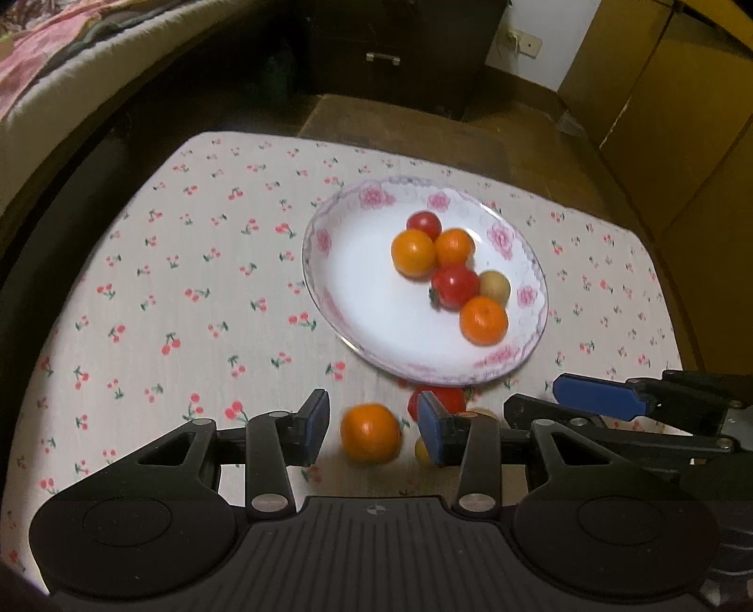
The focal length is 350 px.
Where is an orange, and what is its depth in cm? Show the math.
Pixel: (484, 324)
Endpoints: (466, 338), (500, 304)
Apparent span = √((500 - 466)² + (338 - 304)²) = 48 px
Physical span ≈ 3.3 cm
Depth = focal length · physical span / apparent span = 350 · 3.3 / 48 = 24.1 cm
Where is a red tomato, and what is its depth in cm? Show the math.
Pixel: (427, 221)
Endpoints: (410, 216), (441, 231)
Apparent span = √((441 - 410)² + (231 - 216)²) = 34 px
Physical span ≈ 2.7 cm
Depth = focal length · physical span / apparent span = 350 · 2.7 / 34 = 27.8 cm
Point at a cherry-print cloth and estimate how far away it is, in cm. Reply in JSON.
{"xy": [189, 315], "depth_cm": 22.3}
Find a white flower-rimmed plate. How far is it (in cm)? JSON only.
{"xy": [382, 313], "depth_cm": 24.7}
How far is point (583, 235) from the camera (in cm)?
34.4
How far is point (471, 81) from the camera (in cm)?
82.0
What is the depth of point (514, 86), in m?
1.12
